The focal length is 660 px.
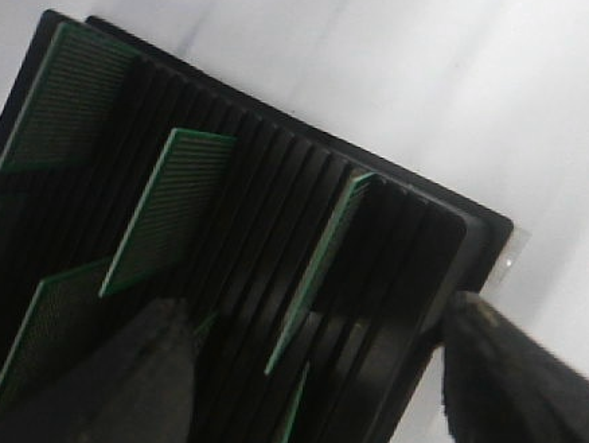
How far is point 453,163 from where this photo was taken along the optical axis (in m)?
0.28

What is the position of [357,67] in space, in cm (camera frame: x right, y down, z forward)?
(3.0, -7.3, 30.9)

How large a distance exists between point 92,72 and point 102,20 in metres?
0.11

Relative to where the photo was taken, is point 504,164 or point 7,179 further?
point 7,179

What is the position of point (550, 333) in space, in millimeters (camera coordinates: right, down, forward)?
(98, 42, 253)

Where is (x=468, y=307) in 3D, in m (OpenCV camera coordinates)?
(0.029, 0.015, 0.112)

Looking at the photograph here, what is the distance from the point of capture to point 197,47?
35.2cm

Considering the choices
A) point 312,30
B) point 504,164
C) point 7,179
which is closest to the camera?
point 504,164

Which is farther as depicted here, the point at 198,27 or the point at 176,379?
the point at 198,27

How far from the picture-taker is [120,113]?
32.2 cm

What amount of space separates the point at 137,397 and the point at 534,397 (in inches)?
2.10

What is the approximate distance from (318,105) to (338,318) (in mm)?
109

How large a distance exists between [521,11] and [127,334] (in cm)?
23.9

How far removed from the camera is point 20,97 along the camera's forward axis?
0.35 metres

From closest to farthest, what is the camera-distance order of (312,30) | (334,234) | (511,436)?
1. (511,436)
2. (334,234)
3. (312,30)

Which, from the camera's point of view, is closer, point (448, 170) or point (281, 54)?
point (448, 170)

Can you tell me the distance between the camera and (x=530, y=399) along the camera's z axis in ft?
0.28

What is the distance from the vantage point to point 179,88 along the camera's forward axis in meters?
0.31

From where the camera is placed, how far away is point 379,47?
0.31 m

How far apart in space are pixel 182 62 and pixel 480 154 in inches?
6.62

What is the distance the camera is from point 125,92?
323 millimetres

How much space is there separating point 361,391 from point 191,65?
19.6 cm

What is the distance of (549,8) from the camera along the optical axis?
0.901ft
